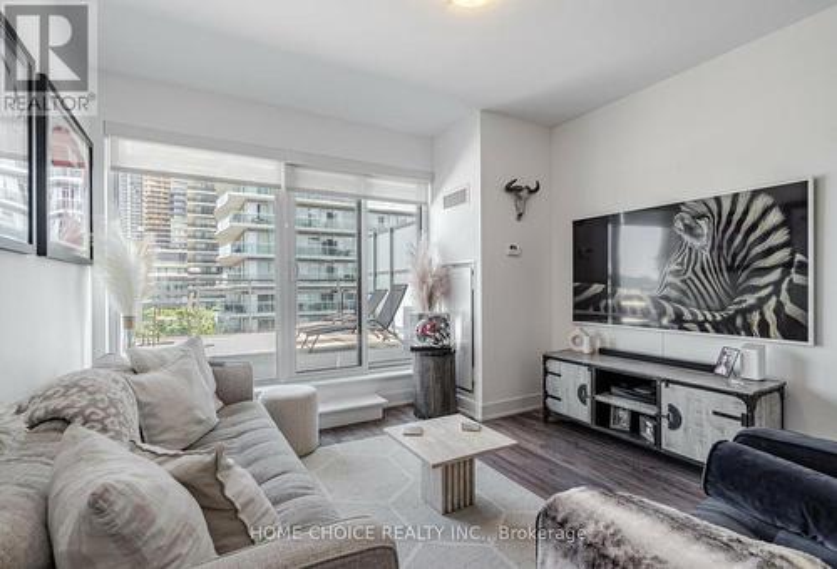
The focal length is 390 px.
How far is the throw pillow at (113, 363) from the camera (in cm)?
215.4
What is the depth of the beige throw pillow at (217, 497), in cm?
91.3
